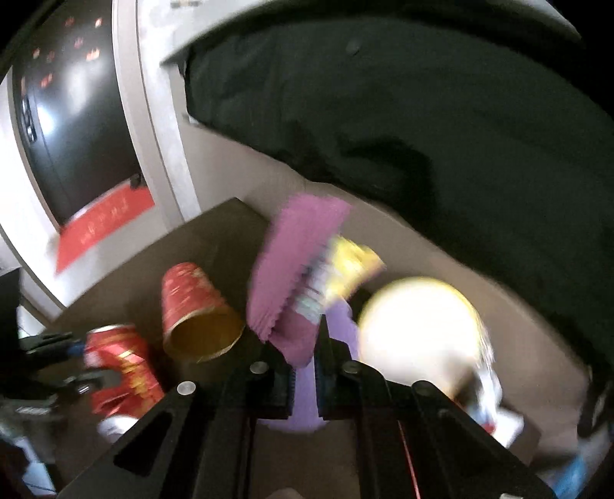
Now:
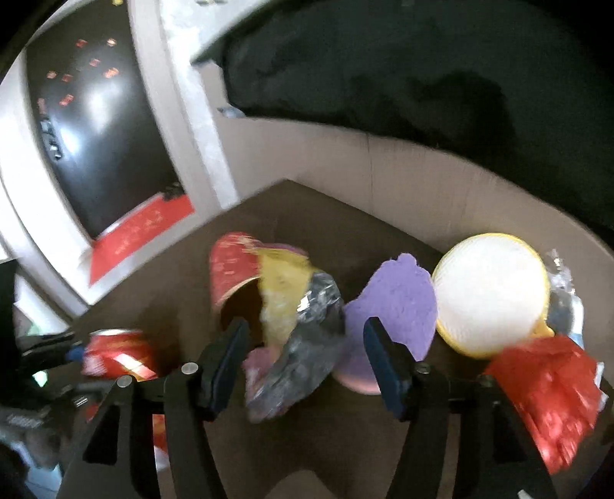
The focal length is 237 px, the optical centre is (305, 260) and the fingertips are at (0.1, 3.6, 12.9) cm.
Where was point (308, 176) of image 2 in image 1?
[255, 197]
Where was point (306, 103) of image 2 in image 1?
[251, 135]
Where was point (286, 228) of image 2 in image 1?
[232, 254]
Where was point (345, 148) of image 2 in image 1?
[287, 177]
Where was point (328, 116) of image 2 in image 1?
[271, 152]
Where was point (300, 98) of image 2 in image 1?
[247, 129]
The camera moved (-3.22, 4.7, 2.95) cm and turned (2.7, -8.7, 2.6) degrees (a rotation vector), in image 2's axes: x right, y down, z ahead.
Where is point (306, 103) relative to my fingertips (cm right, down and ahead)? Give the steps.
Match in image 1: (251, 135)
Lens distortion: too large to triangulate
Depth by eye ~ 22.8 cm
Right of the camera ~ 0.0 cm
Down from the camera ~ -18.0 cm
From the fingertips = (right, down, depth) - fingertips = (0.0, -18.0, 22.8) - (0.1, 3.6, 12.9) = (-0.1, -21.6, 9.9) cm
If I closed now, would that point be between the fingertips? no
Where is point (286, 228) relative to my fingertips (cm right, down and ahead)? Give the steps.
Match in image 1: (232, 254)
Lens distortion: small
With the camera's turn undone = (232, 254) rotated by (-2.7, 8.7, -2.6) degrees = (270, 268)
Parallax in y = 268 - 228 = 40 px
Pixels from centre = 268 - 260 = 8 px
Depth = (focal length * move down - pixels from centre * move ahead) / parallax = (237 * 4.7 - 8 * 2.95) / 40 = (1113.9 - 23.6) / 40 = 1090.3 / 40 = 27.3 cm
Right of the camera = (x - centre x) * depth / focal length = (286 - 305) * 27.3 / 237 = -2.2 cm
Down from the camera = (y - centre y) * depth / focal length = (228 - 260) * 27.3 / 237 = -3.7 cm
From the fingertips = (right, down, depth) - fingertips = (-2.2, -3.7, 27.3) - (0.1, 3.6, 12.9) = (-2.3, -7.3, 14.4) cm
If I closed now, would that point be between the fingertips? no
